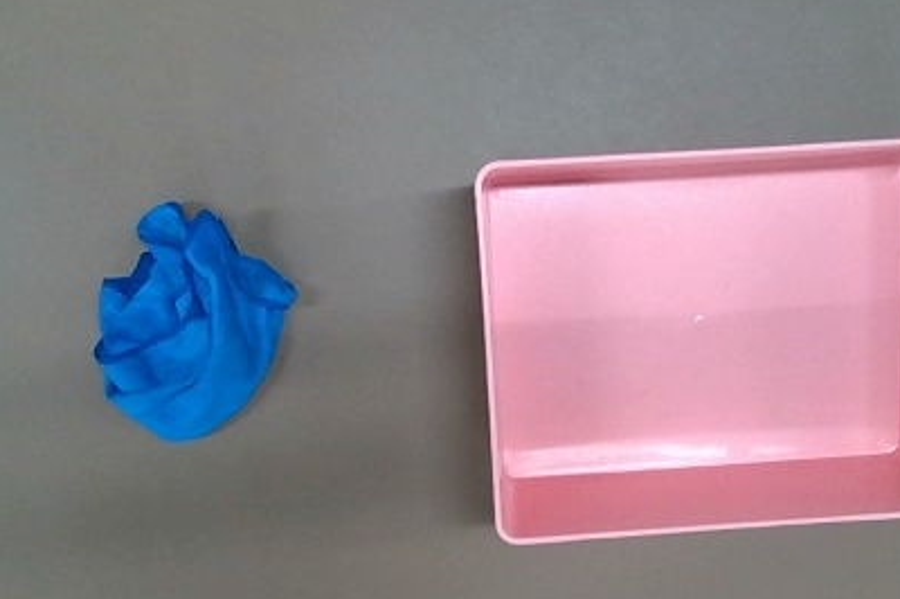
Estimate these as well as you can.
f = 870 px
- the cloth width, estimated: 120 mm
- camera depth of the pink bin: 633 mm
- range to the cloth: 587 mm
